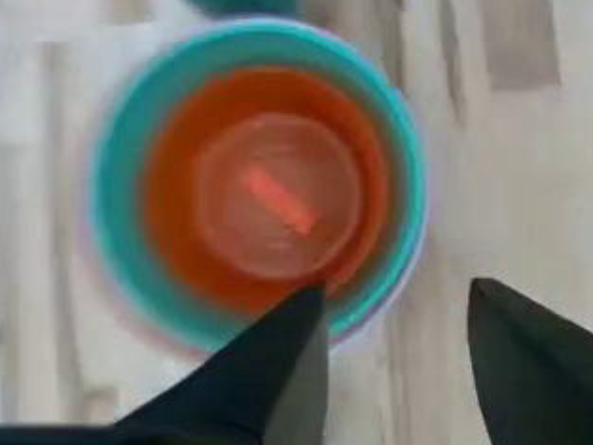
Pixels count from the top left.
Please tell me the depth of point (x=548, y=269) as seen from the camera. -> 36.6 centimeters.
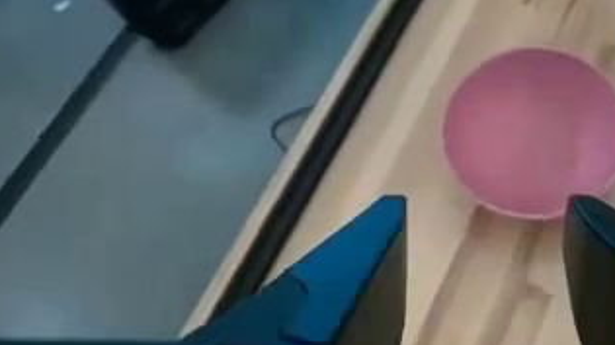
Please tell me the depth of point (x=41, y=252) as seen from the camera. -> 167.0 centimeters.
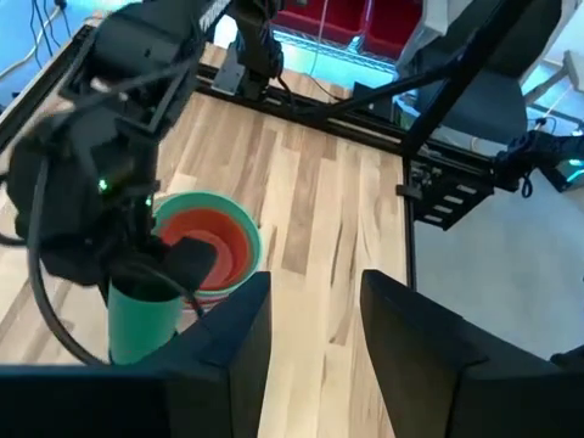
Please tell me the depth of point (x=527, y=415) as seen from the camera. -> 4.3 centimeters.
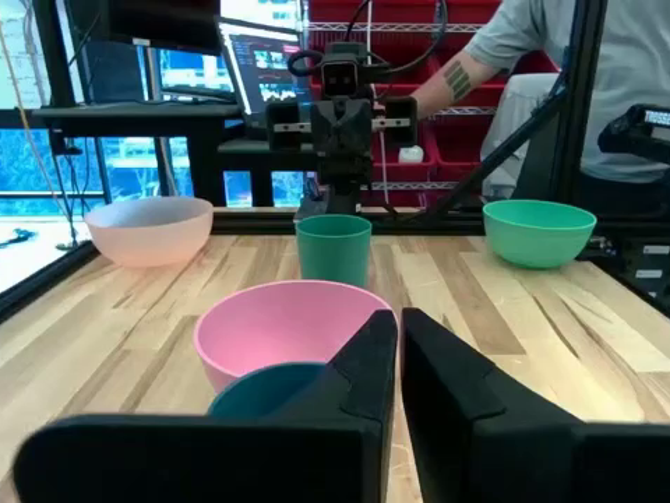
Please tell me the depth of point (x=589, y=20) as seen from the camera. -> 65.0 centimeters.
